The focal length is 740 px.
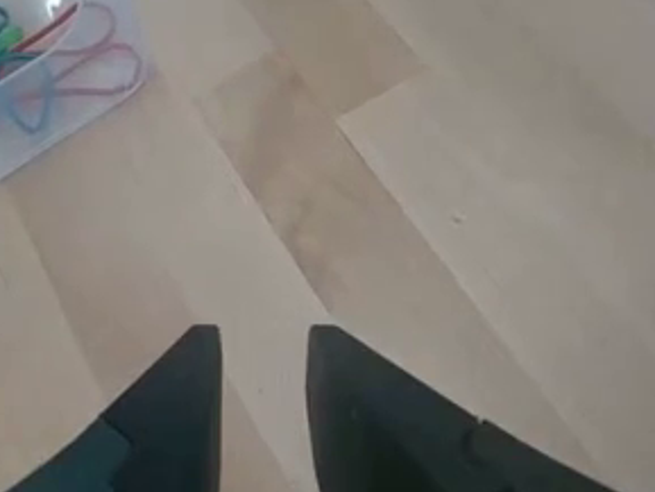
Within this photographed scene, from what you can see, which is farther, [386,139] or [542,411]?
[386,139]

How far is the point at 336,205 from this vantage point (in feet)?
1.01

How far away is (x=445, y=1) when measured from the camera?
0.35m

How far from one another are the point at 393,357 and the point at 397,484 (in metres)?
0.21

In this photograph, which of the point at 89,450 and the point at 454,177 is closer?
the point at 89,450

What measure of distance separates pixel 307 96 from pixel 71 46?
0.392ft

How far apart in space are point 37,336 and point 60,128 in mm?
100

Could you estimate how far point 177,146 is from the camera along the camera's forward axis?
0.32 meters

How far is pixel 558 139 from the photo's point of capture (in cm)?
31.7

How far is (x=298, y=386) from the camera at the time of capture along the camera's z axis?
277 mm

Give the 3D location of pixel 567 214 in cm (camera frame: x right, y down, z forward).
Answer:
(8.9, -1.2, 30.3)

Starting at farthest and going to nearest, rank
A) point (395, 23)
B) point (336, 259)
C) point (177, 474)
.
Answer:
point (395, 23) > point (336, 259) > point (177, 474)

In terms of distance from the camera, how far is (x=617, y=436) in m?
0.27

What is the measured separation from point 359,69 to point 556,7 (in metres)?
0.09

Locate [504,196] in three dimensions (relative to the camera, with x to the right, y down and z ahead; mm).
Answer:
(67, -19, 307)

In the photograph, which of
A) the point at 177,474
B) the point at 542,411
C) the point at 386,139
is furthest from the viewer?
the point at 386,139

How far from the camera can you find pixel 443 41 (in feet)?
1.11

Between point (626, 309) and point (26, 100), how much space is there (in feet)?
0.88

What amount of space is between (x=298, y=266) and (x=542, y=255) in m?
0.09

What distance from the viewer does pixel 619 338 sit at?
0.28m

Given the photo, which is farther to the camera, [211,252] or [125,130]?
[125,130]

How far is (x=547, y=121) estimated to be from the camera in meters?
0.32

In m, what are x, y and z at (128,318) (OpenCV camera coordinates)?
(-0.081, 0.029, 0.289)
